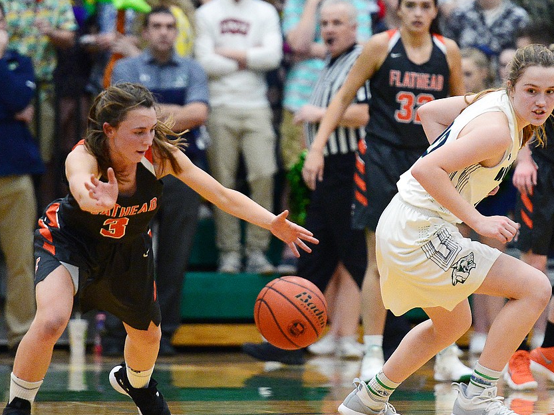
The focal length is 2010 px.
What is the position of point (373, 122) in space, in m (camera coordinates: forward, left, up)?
(13.02, -0.62, 0.55)

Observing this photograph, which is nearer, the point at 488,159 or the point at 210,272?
the point at 488,159

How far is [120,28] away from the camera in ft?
56.1

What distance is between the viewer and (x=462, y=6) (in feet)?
59.0

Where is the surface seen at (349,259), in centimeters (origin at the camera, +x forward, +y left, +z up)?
(1400, -50, -37)

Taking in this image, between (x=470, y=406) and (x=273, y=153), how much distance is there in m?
8.55

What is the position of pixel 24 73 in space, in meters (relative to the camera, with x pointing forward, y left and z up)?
(15.83, 1.98, 1.05)

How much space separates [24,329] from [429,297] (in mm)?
7984

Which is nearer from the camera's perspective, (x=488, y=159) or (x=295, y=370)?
(x=488, y=159)

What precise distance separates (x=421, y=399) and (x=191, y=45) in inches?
269

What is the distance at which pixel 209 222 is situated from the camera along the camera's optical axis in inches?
701

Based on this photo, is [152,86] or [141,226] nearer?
[141,226]

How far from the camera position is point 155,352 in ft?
29.8

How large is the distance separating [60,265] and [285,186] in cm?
968

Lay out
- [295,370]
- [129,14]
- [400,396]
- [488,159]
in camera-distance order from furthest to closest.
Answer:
[129,14] > [295,370] > [400,396] > [488,159]

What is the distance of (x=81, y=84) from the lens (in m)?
17.2

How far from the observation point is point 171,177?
1573 centimetres

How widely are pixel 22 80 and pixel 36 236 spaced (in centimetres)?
700

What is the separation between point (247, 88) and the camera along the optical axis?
17.1 m

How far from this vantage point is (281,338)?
35.3 ft

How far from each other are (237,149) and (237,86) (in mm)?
530

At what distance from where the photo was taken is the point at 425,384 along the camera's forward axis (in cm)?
1253

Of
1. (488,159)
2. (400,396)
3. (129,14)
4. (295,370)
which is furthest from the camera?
(129,14)
